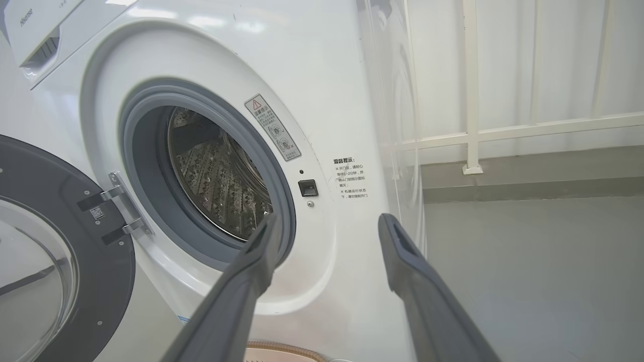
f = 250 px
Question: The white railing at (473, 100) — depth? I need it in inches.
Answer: Somewhere near 31.1 in.

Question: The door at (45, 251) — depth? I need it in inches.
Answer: Somewhere near 13.5 in.

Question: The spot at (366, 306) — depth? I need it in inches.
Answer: Somewhere near 12.4 in.

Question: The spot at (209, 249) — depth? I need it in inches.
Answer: Somewhere near 17.9 in.

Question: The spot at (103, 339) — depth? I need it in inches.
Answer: Somewhere near 16.0 in.

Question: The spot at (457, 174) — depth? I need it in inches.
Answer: Somewhere near 36.4 in.

